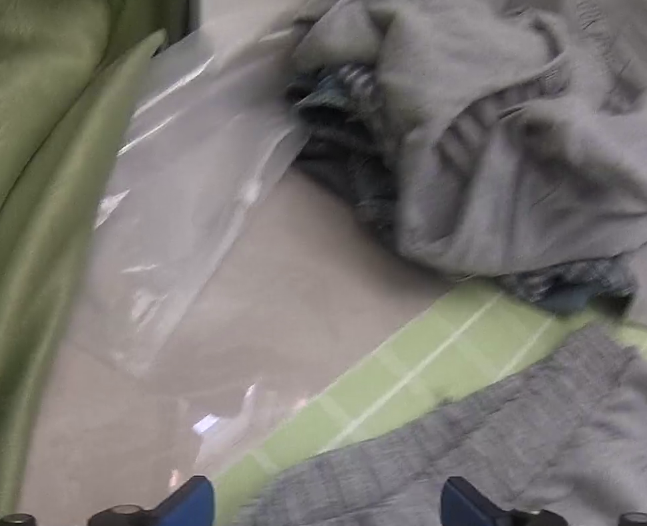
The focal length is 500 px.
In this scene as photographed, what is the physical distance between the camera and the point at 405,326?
29.7 centimetres

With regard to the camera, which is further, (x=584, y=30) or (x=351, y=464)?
(x=584, y=30)

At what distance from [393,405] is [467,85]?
0.20m

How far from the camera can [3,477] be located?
0.592 feet

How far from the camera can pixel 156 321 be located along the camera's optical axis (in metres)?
0.26

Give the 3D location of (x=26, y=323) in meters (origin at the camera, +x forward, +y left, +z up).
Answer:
(0.220, 0.151, -0.023)

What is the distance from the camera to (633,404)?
276 mm

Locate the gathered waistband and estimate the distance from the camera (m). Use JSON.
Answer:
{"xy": [395, 471], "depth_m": 0.224}

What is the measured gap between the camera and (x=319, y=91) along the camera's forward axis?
0.34m

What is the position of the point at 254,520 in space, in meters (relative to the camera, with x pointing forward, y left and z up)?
(0.194, 0.031, -0.111)

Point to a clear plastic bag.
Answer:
(208, 164)

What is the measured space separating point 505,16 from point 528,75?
106 mm

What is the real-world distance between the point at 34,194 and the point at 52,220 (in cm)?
2.9

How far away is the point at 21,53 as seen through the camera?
293mm

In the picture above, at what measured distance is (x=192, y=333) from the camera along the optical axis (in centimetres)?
26.4

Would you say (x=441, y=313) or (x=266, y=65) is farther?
(x=266, y=65)

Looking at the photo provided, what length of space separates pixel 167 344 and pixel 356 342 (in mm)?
106

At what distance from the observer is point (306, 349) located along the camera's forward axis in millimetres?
272

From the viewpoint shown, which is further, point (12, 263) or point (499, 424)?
point (499, 424)
